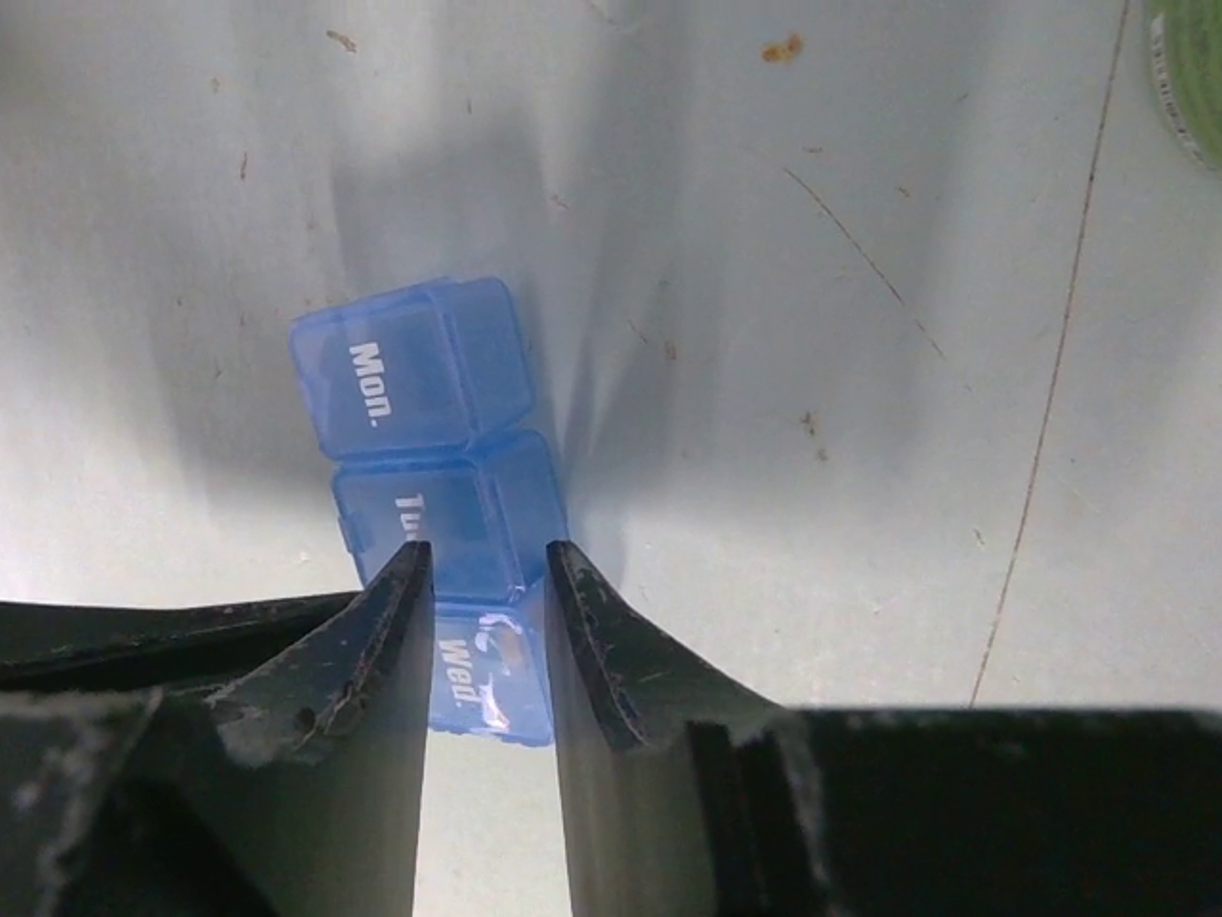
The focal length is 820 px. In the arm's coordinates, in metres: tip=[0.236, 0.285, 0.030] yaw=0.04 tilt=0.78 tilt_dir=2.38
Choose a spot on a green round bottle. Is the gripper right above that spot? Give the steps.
Green round bottle: at (1221, 39)
Spot straight below the gripper: (490, 556)
Gap right in the picture ≈ 0.086 m
Gap up in the picture ≈ 0.081 m
Picture right, in the arm's axes = (cos(yaw), sin(yaw)) = (cos(0.04), sin(0.04)) = (0.999, 0.040)
Picture up, in the arm's axes = (-sin(yaw), cos(yaw)) = (-0.040, 0.999)
Move = gap right × picture right + gap up × picture up = 0.086 × (0.999, 0.040) + 0.081 × (-0.040, 0.999) = (0.083, 0.084) m
New position = tip + move = (0.236, 0.285) + (0.083, 0.084) = (0.319, 0.369) m
Length of the move = √(0.083² + 0.084²) = 0.118 m
Lined up (within 0.02 m)? 0.118 ≥ 0.02, so no
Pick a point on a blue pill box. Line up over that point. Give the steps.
Blue pill box: at (411, 354)
Spot straight below the gripper: (490, 556)
Gap right in the picture ≈ -0.014 m
Gap up in the picture ≈ 0.037 m
Picture right, in the arm's axes = (cos(yaw), sin(yaw)) = (cos(0.04), sin(0.04)) = (0.999, 0.040)
Picture up, in the arm's axes = (-sin(yaw), cos(yaw)) = (-0.040, 0.999)
Move = gap right × picture right + gap up × picture up = -0.014 × (0.999, 0.040) + 0.037 × (-0.040, 0.999) = (-0.015, 0.036) m
New position = tip + move = (0.236, 0.285) + (-0.015, 0.036) = (0.221, 0.321) m
Length of the move = √((-0.015)² + 0.036²) = 0.039 m
Already lined up (within 0.02 m)? 0.039 ≥ 0.02, so no
